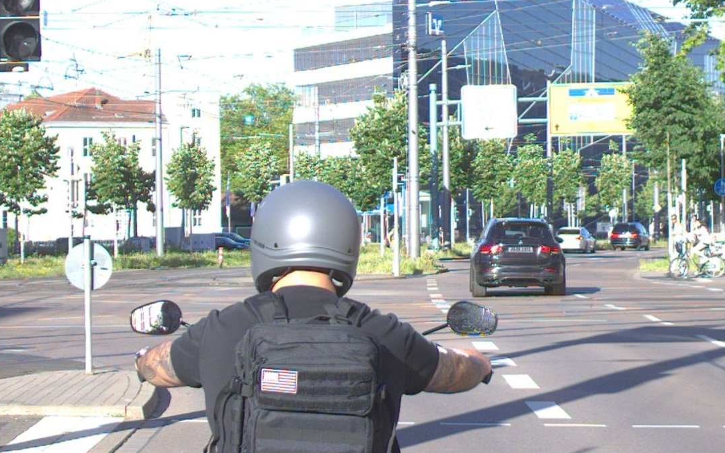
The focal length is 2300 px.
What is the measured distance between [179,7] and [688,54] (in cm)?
3229

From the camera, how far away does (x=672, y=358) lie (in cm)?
2465

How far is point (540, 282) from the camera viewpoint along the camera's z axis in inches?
1854

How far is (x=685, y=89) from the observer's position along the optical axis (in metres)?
74.1

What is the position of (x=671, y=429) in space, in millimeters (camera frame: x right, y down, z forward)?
(2304, 1500, 17113)

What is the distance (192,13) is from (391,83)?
28.3m

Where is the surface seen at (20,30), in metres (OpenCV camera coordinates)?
(-2.06, -1.17, 13.92)

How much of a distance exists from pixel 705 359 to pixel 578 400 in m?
5.86

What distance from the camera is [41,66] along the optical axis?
13.9 m

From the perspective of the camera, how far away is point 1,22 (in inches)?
539

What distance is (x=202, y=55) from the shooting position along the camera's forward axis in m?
53.0

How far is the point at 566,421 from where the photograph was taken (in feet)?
57.4

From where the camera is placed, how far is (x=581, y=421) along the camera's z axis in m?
17.5

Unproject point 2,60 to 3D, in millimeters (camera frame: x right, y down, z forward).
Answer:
(-2133, -979, 13660)

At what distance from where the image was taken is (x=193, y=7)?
157 feet
